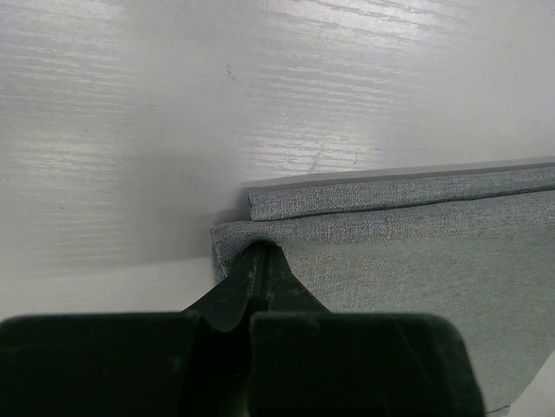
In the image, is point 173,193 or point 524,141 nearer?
point 173,193

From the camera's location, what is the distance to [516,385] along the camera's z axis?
298 millimetres

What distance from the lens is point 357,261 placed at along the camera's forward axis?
0.17 m

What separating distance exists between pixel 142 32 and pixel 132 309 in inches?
4.51

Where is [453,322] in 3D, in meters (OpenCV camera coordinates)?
(0.113, 0.071, 0.220)

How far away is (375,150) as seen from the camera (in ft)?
0.46

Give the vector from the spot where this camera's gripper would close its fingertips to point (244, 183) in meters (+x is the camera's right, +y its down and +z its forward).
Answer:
(-0.008, -0.028, -0.015)

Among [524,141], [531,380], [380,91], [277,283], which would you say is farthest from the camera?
[531,380]

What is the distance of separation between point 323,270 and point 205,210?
0.212 ft

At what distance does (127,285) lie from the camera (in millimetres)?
146

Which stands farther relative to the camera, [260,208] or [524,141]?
[524,141]

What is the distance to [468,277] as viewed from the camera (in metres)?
0.20

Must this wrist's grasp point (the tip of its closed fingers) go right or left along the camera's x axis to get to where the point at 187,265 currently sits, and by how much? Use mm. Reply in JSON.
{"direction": "left", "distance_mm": 35}

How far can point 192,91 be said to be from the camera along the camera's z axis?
0.368 ft

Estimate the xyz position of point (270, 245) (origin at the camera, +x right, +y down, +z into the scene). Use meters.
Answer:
(-0.004, 0.013, 0.138)

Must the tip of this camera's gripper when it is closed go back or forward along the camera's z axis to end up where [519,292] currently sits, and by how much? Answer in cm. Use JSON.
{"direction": "forward", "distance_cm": 6.8}

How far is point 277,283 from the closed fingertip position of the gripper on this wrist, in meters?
0.05

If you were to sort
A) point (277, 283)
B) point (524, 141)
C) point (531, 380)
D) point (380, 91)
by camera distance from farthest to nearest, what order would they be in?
point (531, 380) > point (524, 141) > point (380, 91) > point (277, 283)

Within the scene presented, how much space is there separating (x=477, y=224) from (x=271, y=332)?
15.6 cm

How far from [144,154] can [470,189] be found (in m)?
0.14

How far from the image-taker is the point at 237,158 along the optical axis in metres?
0.13

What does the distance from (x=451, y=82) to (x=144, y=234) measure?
13.6 centimetres

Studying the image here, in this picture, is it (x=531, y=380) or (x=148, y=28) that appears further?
(x=531, y=380)

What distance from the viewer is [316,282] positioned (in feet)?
0.55

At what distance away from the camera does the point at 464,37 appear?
0.410 ft

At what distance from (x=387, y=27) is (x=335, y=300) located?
12.7 cm

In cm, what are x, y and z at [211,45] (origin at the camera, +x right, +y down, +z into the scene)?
(-2.2, -5.3, 10.6)
